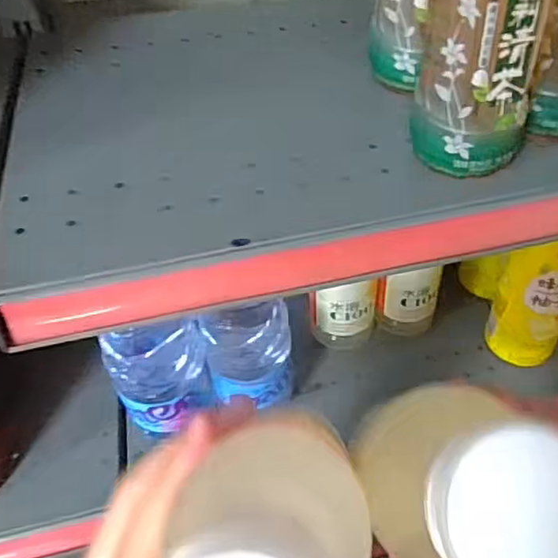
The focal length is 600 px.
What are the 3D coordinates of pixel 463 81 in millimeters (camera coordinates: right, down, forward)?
(94, -100, 286)

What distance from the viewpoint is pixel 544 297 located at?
48.8 centimetres

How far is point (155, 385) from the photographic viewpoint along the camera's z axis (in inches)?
19.05

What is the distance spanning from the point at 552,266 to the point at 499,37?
253 mm

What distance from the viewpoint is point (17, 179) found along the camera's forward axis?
35.8 cm

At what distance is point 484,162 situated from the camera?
318 millimetres

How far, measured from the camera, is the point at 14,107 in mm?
397

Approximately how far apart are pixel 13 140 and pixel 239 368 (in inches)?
9.11

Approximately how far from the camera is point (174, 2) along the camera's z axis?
0.489m

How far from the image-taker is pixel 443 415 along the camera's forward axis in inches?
8.68

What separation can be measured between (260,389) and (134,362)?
10.1 cm

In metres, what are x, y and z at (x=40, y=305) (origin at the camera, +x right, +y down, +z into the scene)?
(-0.118, 0.011, 0.325)

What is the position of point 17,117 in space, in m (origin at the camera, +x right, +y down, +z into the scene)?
(-0.160, -0.104, 0.391)

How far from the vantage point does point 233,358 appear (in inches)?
19.17

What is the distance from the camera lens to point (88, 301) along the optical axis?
1.112ft
